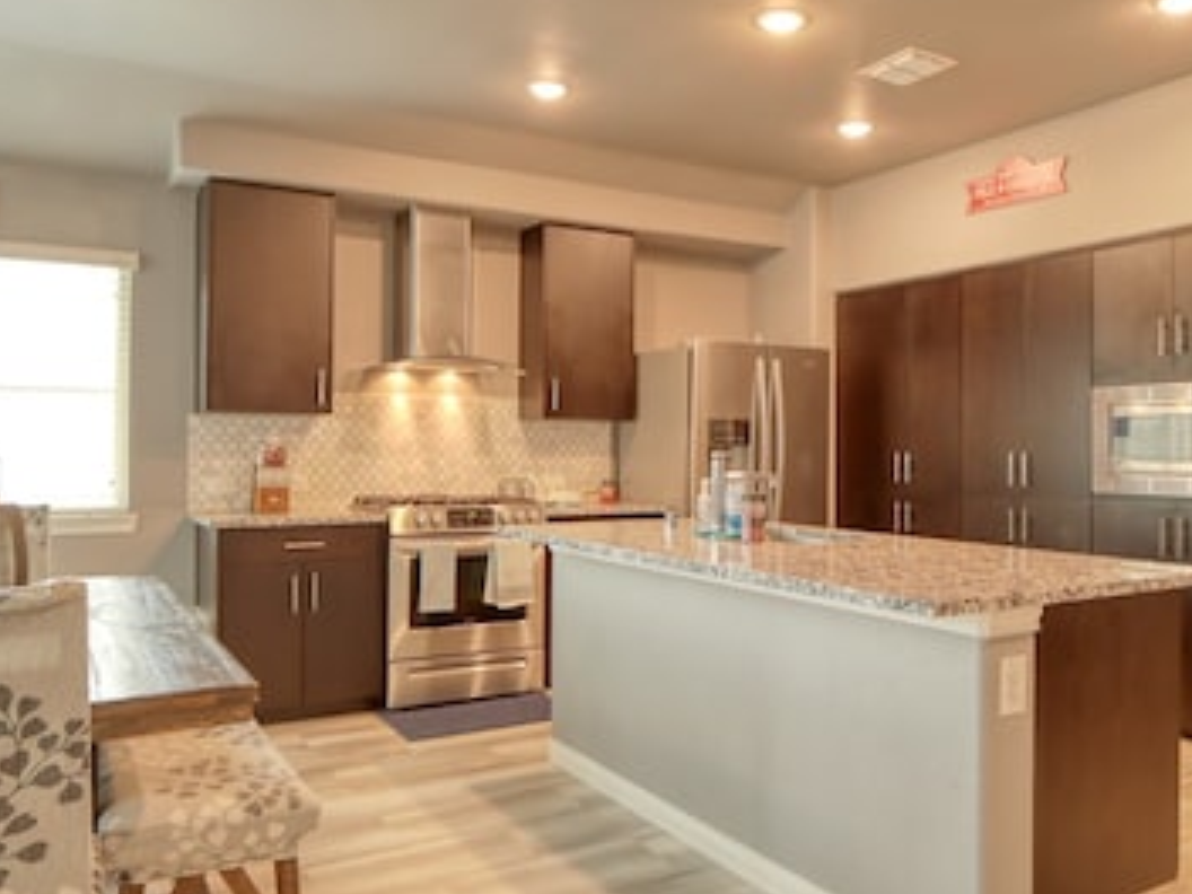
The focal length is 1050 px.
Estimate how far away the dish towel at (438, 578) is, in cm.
493.8
